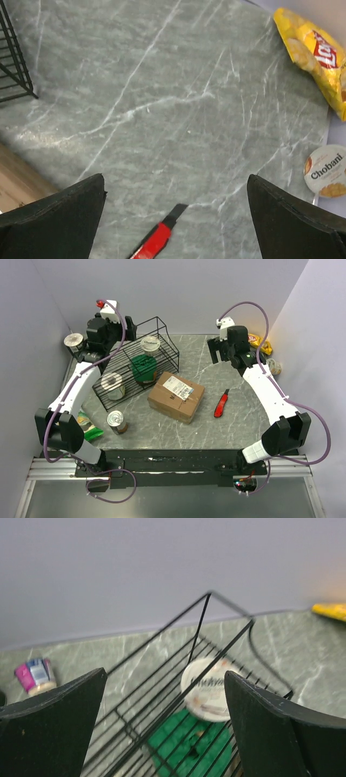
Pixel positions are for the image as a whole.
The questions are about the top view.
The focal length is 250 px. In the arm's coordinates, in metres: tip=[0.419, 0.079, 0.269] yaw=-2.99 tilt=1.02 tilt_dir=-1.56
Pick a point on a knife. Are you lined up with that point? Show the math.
Knife: pixel (142, 257)
Where the gripper would land, going straight down: (146, 180)
Offset right in the image: about -0.004 m
Offset up in the image: about -0.112 m
Image right, in the arm's axes = (cos(yaw), sin(yaw)) = (cos(-2.99), sin(-2.99)) = (-0.989, -0.151)
Image up, in the arm's axes = (-sin(yaw), cos(yaw)) = (0.151, -0.989)
Move = offset right * image right + offset up * image up = -0.004 * (-0.989, -0.151) + (-0.112) * (0.151, -0.989) = (-0.013, 0.111) m
Target = tip + move = (0.419, 0.079) + (-0.013, 0.111) = (0.406, 0.190) m
Length of the move = sqrt((-0.013)^2 + 0.111^2) = 0.112 m
Lined up (within 0.02 m)? 0.112 >= 0.02, so no
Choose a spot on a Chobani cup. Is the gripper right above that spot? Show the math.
Chobani cup: pixel (332, 170)
Where the gripper would land, going straight down: (146, 180)
Offset right in the image: about 0.319 m
Offset up in the image: about 0.018 m
Image right, in the arm's axes = (cos(yaw), sin(yaw)) = (cos(-2.99), sin(-2.99)) = (-0.989, -0.151)
Image up, in the arm's axes = (-sin(yaw), cos(yaw)) = (0.151, -0.989)
Move = offset right * image right + offset up * image up = 0.319 * (-0.989, -0.151) + 0.018 * (0.151, -0.989) = (-0.313, -0.066) m
Target = tip + move = (0.419, 0.079) + (-0.313, -0.066) = (0.106, 0.013) m
Length of the move = sqrt((-0.313)^2 + (-0.066)^2) = 0.320 m
Lined up (within 0.02 m)? 0.320 >= 0.02, so no
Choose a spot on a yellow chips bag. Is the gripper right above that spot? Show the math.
Yellow chips bag: pixel (318, 59)
Where the gripper would land, going straight down: (146, 180)
Offset right in the image: about 0.280 m
Offset up in the image: about 0.204 m
Image right, in the arm's axes = (cos(yaw), sin(yaw)) = (cos(-2.99), sin(-2.99)) = (-0.989, -0.151)
Image up, in the arm's axes = (-sin(yaw), cos(yaw)) = (0.151, -0.989)
Move = offset right * image right + offset up * image up = 0.280 * (-0.989, -0.151) + 0.204 * (0.151, -0.989) = (-0.246, -0.244) m
Target = tip + move = (0.419, 0.079) + (-0.246, -0.244) = (0.173, -0.165) m
Length of the move = sqrt((-0.246)^2 + (-0.244)^2) = 0.346 m
Lined up (within 0.02 m)? 0.346 >= 0.02, so no
